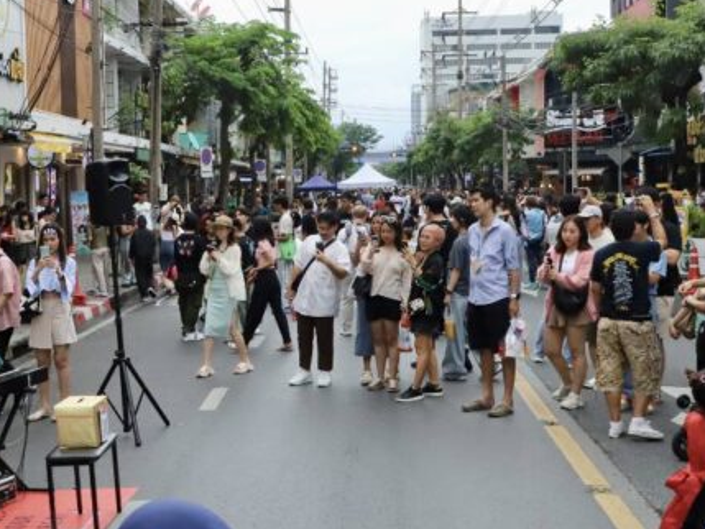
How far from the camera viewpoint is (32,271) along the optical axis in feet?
33.8

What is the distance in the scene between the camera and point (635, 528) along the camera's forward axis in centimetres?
701

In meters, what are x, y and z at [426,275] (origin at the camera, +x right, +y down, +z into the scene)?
(0.68, 0.10, 11.04)

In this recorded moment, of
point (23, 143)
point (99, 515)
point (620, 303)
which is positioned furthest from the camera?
point (23, 143)

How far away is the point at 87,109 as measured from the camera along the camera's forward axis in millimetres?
34634

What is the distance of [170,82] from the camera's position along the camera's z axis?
3428cm

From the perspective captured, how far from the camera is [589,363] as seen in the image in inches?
504

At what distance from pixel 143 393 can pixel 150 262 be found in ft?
35.1

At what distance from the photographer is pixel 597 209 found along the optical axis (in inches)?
482

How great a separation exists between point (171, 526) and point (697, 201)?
2725cm

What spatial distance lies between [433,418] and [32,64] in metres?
20.9

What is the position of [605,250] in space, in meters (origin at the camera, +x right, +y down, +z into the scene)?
(1.98, -0.11, 9.39)

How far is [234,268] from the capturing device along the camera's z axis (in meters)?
12.5

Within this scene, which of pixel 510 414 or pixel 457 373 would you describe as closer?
pixel 510 414

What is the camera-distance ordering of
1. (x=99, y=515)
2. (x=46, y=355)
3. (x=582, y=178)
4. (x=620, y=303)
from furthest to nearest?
(x=582, y=178) → (x=46, y=355) → (x=620, y=303) → (x=99, y=515)

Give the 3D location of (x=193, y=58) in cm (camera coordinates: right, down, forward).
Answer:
(-466, -602, 3341)

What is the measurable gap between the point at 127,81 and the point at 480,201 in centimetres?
3576

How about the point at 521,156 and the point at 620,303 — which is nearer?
the point at 620,303

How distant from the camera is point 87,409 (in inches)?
277

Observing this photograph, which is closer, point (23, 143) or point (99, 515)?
point (99, 515)

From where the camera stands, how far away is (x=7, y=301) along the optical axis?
10.5 metres

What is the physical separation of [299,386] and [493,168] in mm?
55360

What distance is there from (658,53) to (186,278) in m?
19.1
